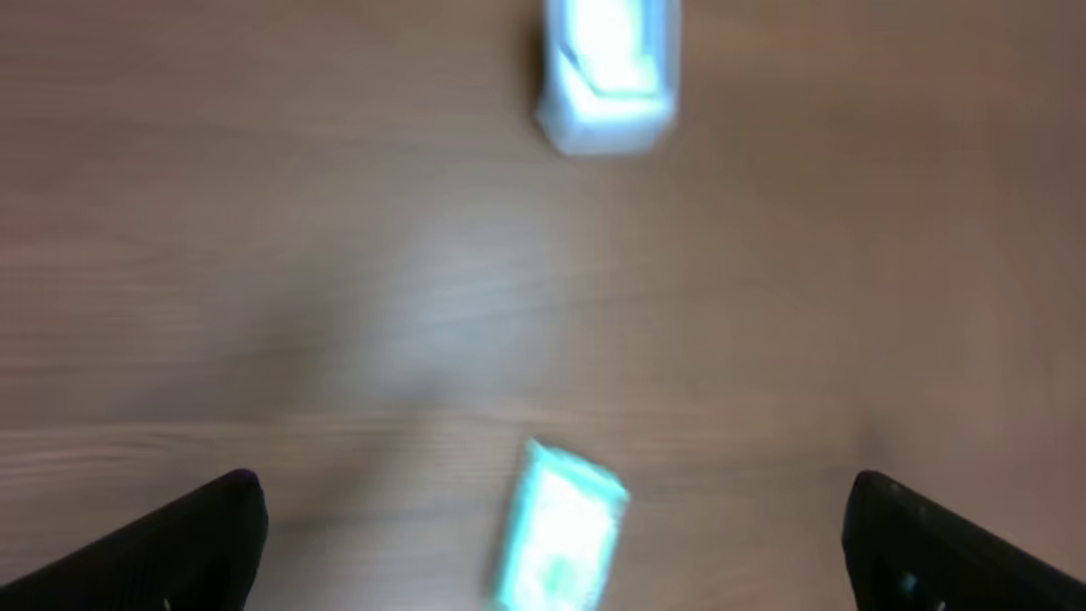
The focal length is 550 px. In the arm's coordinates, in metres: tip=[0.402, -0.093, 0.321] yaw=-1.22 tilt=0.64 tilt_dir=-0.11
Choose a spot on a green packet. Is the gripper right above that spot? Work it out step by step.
Green packet: at (567, 510)
Spot straight below the gripper: (401, 398)
Offset right in the picture ≈ 0.130 m
Offset up in the picture ≈ -0.088 m
Picture right, in the arm's axes = (cos(yaw), sin(yaw)) = (cos(-1.22), sin(-1.22)) = (0.344, -0.939)
Picture up, in the arm's axes = (-sin(yaw), cos(yaw)) = (0.939, 0.344)
Move = offset right × picture right + offset up × picture up = 0.130 × (0.344, -0.939) + (-0.088) × (0.939, 0.344) = (-0.038, -0.152) m
Goal = tip + move = (0.402, -0.093) + (-0.038, -0.152) = (0.364, -0.245) m
Length of the move = √((-0.038)² + (-0.152)²) = 0.157 m
Lined up (within 0.02 m)? 0.157 ≥ 0.02, so no
